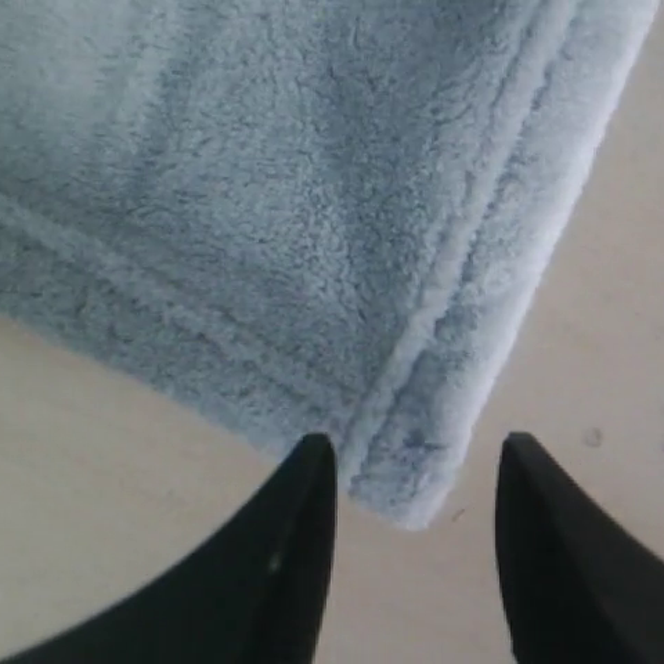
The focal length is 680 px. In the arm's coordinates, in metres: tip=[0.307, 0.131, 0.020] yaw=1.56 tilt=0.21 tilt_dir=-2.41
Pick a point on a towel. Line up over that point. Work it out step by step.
Towel: pixel (288, 210)
Going straight down, the gripper lands at: (431, 439)
Offset right in the picture ≈ -0.030 m
Offset up in the picture ≈ 0.045 m
Picture right, in the arm's axes = (cos(yaw), sin(yaw)) = (cos(1.56), sin(1.56)) = (0.011, 1.000)
Picture up, in the arm's axes = (-sin(yaw), cos(yaw)) = (-1.000, 0.011)
Move = offset right × picture right + offset up × picture up = -0.030 × (0.011, 1.000) + 0.045 × (-1.000, 0.011) = (-0.045, -0.030) m
Target = tip + move = (0.307, 0.131) + (-0.045, -0.030) = (0.262, 0.101) m
Distance to move = √((-0.045)² + (-0.030)²) = 0.054 m
Lined up already (within 0.02 m)? 0.054 ≥ 0.02, so no
